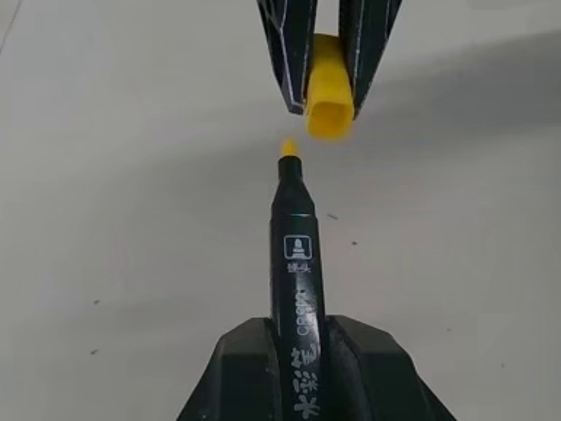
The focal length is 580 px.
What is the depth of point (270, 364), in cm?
7.5
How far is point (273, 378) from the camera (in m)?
0.073
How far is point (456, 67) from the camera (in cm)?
32.6
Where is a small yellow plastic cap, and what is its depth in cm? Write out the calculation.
Location: (330, 104)
Endpoints: (308, 86), (350, 86)
Size in pixels = 350 - 308 = 42 px
Actual size ≈ 1.0 cm
Depth = focal length * actual size / size in pixels = 580 * 1.0 / 42 = 13.8 cm
